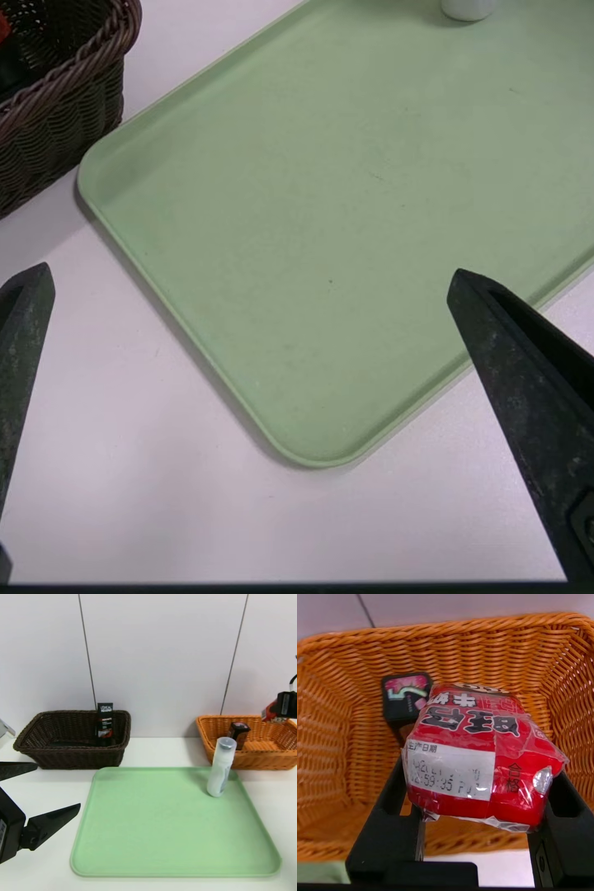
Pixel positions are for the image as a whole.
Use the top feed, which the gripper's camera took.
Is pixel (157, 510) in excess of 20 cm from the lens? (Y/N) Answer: Y
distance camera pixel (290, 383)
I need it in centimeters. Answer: ~30.4 cm
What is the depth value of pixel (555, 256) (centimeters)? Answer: ~33.2 cm
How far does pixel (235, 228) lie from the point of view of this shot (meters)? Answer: ~0.343 m
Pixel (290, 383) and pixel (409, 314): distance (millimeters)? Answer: ~80 mm
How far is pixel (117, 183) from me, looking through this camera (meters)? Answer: ~0.359 m
